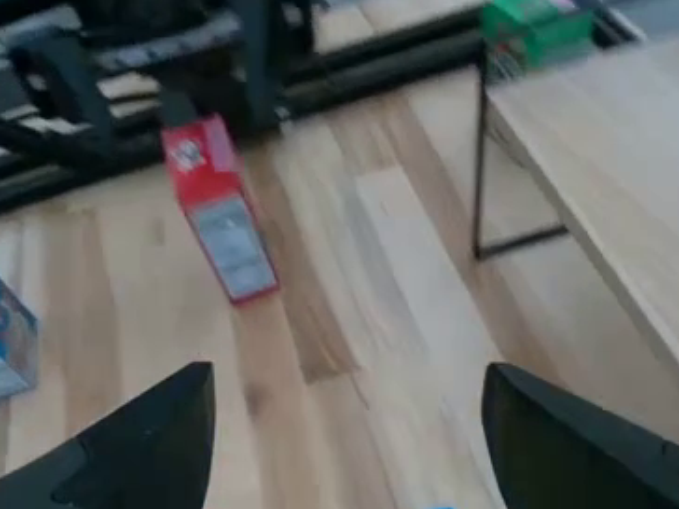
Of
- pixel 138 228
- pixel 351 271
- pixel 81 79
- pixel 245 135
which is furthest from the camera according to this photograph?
pixel 245 135

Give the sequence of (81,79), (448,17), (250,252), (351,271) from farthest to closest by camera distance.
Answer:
(448,17) → (351,271) → (250,252) → (81,79)

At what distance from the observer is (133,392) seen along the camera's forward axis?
0.43 metres

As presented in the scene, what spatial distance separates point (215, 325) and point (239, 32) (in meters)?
0.21

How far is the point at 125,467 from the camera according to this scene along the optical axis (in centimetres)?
6.4

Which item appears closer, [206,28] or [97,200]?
[206,28]

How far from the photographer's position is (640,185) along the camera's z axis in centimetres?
29.1

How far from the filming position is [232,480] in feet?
1.23

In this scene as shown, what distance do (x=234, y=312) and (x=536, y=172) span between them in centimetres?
24.9

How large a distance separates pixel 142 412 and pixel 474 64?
1.962 ft

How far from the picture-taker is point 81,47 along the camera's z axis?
0.36m

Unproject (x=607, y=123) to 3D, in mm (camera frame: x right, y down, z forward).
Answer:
(135, -66, 321)

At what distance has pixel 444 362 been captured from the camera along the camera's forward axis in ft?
1.34

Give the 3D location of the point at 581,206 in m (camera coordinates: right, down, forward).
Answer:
(0.111, -0.022, 0.289)

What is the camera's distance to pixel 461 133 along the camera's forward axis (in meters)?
0.56

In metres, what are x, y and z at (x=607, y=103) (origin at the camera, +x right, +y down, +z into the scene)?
(0.139, -0.079, 0.331)

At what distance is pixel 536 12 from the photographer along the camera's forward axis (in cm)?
44.5

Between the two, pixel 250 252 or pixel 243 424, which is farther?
pixel 250 252

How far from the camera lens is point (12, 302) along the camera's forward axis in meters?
0.45

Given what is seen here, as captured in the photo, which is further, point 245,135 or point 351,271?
point 245,135

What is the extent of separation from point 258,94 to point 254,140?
0.24 meters

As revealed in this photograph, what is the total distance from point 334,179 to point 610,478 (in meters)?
0.48

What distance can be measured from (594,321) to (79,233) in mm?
437
